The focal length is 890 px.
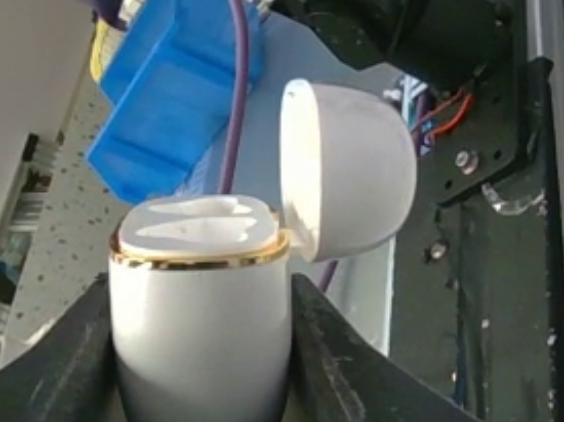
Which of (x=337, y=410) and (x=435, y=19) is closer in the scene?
(x=337, y=410)

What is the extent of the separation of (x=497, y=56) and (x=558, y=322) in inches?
7.12

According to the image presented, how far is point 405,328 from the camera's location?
526mm

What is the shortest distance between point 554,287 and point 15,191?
2.145m

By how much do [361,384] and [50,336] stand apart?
0.124 ft

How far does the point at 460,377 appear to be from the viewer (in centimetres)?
47.0

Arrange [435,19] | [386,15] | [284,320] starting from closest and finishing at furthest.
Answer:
[284,320], [386,15], [435,19]

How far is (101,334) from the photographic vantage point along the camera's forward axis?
0.352 ft

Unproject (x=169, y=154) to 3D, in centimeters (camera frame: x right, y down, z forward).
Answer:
(-12.1, -6.0, 93.5)

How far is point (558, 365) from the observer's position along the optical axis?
1.382 ft

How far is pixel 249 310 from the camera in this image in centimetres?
10.3

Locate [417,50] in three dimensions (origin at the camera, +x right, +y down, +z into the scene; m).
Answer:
(0.079, -0.096, 0.530)

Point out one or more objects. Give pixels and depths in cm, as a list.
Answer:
- white charging case [202, 347]: 10.2 cm

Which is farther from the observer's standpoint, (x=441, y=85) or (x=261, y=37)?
(x=261, y=37)

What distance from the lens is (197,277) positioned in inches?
3.94

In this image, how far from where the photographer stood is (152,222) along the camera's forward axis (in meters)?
0.111

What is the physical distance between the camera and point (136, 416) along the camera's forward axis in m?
0.107

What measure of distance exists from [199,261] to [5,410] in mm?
28
